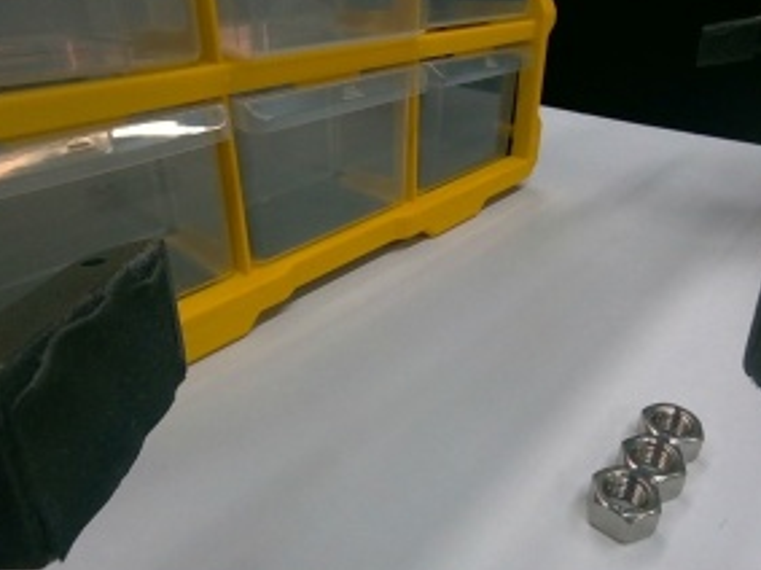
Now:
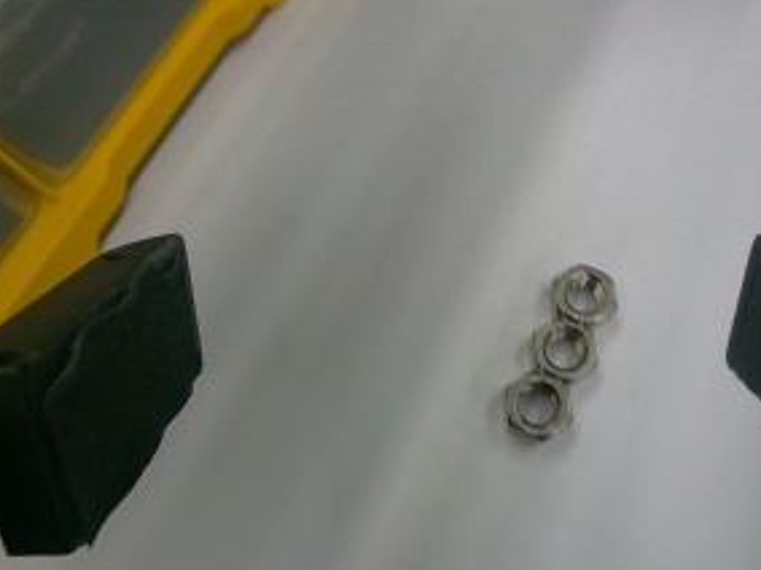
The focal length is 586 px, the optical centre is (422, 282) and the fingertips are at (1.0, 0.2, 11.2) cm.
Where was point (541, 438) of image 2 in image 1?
[628, 529]
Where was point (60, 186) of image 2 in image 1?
[255, 267]
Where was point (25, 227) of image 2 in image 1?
[216, 281]
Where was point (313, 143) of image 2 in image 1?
[441, 304]
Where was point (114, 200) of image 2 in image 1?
[282, 294]
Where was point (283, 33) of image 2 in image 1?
[432, 250]
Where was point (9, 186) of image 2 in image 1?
[225, 252]
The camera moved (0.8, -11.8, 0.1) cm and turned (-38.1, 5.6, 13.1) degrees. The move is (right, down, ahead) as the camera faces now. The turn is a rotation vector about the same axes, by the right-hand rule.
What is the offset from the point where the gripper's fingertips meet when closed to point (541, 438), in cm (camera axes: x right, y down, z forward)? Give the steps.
Same point in image 1: (628, 529)
Lens distortion: small
Without the rotation = (628, 529) rotated by (38.1, -5.6, -13.1) degrees = (564, 80)
Shift in y = 80 - 438 = -358 px
Pixels from centre = 80 - 282 = -202 px
Depth = (focal length * move down - pixels from centre * move ahead) / shift = (586 * (-11.8) - (-202) * 0.1) / (-358) = (-6914.8 - (-20.2)) / (-358) = -6894.6 / (-358) = 19.3 cm
Right of the camera = (x - centre x) * depth / focal length = (541 - 422) * 19.3 / 586 = 3.9 cm
Down from the camera = (y - centre y) * depth / focal length = (438 - 282) * 19.3 / 586 = 5.1 cm
Offset = (right, down, depth) - fingertips = (3.9, 5.1, 19.3) - (1.0, 0.2, 11.2) = (2.9, 4.9, 8.1) cm
Between the fingers? no
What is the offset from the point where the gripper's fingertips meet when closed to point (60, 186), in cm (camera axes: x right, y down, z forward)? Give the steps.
Same point in image 1: (255, 267)
Lens distortion: small
Without the rotation = (255, 267) rotated by (38.1, -5.6, -13.1) degrees = (81, -141)
Shift in y = -141 - 186 = -327 px
Pixels from centre = -141 - 282 = -423 px
Depth = (focal length * move down - pixels from centre * move ahead) / shift = (586 * (-11.8) - (-423) * 0.1) / (-327) = (-6914.8 - (-42.3)) / (-327) = -6872.5 / (-327) = 21.0 cm
Right of the camera = (x - centre x) * depth / focal length = (60 - 422) * 21.0 / 586 = -13.0 cm
Down from the camera = (y - centre y) * depth / focal length = (186 - 282) * 21.0 / 586 = -3.4 cm
Offset = (right, down, depth) - fingertips = (-13.0, -3.4, 21.0) - (1.0, 0.2, 11.2) = (-14.0, -3.6, 9.8) cm
Between the fingers? no
